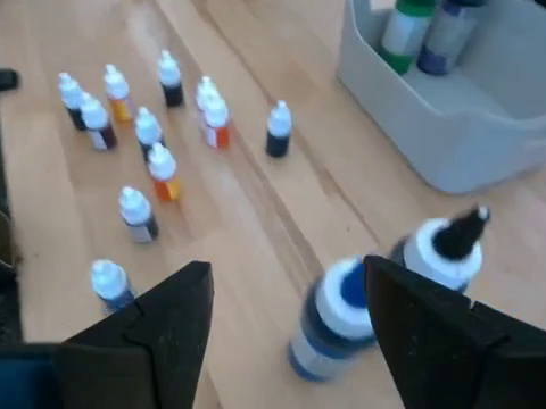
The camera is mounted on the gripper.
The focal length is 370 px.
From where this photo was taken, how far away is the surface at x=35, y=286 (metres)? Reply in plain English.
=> It's about 0.226 metres away.
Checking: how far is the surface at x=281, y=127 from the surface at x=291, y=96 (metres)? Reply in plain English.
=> Somewhere around 0.088 metres.
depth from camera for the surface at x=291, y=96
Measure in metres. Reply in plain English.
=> I'd estimate 0.354 metres.
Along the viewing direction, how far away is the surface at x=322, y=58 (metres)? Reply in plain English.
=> 0.394 metres.
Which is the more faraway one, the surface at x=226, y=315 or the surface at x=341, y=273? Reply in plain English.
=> The surface at x=226, y=315 is further.
